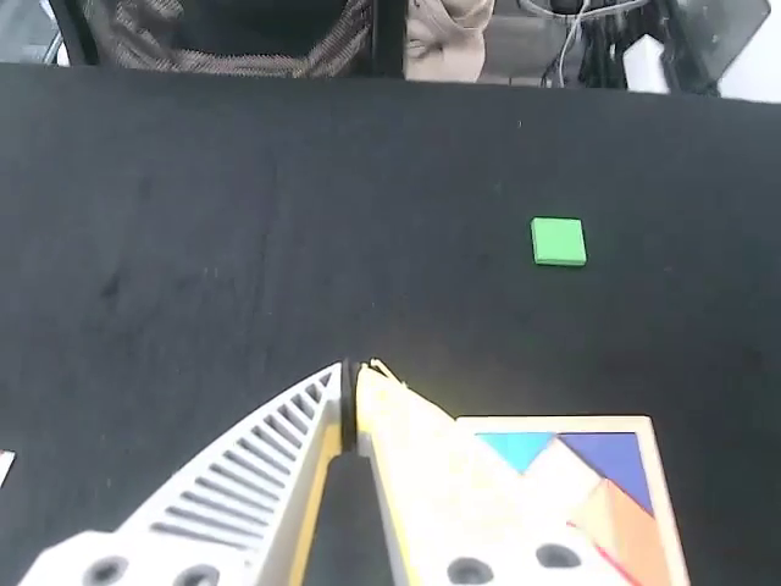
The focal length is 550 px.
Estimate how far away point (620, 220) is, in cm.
42.4
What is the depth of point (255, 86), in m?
0.473
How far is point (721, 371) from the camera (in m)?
0.376
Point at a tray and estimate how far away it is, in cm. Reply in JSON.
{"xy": [653, 455], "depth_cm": 34.9}
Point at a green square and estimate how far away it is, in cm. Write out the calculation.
Pixel: (559, 239)
Endpoints: (532, 242), (583, 242)
Apparent span = 583 − 532 = 51 px
True span ≈ 3.8 cm
Distance from the camera = focal length × true span / apparent span = 550 × 3.8 / 51 = 41.0 cm
